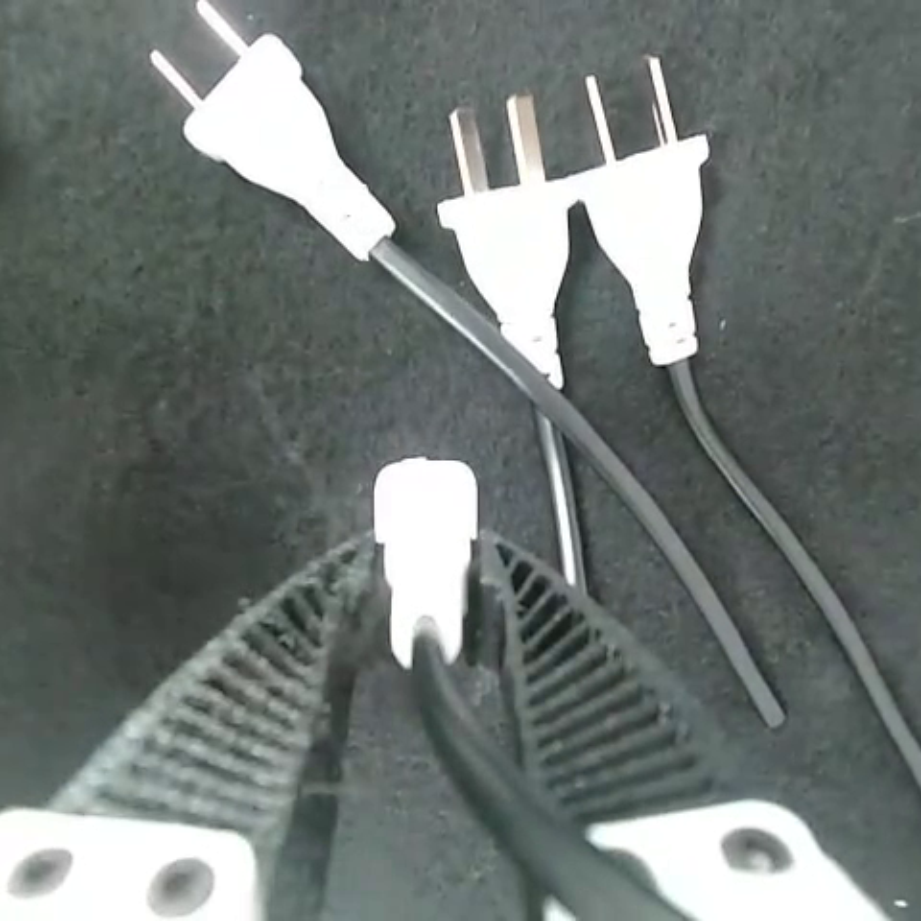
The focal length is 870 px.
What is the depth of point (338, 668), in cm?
10.3
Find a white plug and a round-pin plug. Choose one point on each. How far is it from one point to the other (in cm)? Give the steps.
White plug: pixel (423, 540), depth ≈ 12.4 cm
Round-pin plug: pixel (277, 131), depth ≈ 15.8 cm
Difference in the image plane ≈ 7.6 cm
Depth difference = 15.8 − 12.4 = 3.4 cm
Distance = √(difference in the image plane² + depth difference²) = √(7.6² + 3.4²) = 8.3 cm
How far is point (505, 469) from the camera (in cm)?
17.7
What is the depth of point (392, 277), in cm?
17.1
